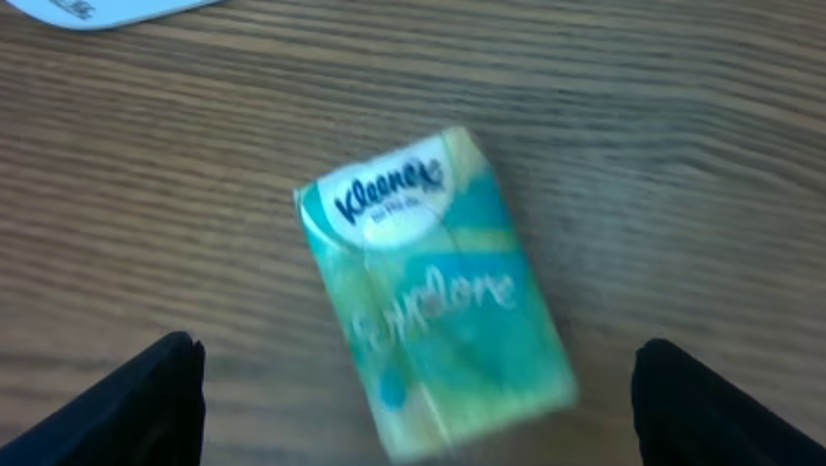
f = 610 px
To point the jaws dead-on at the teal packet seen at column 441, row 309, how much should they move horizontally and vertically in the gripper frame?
0.1 in right, 1.1 in down
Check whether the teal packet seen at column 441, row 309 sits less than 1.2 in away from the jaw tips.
no
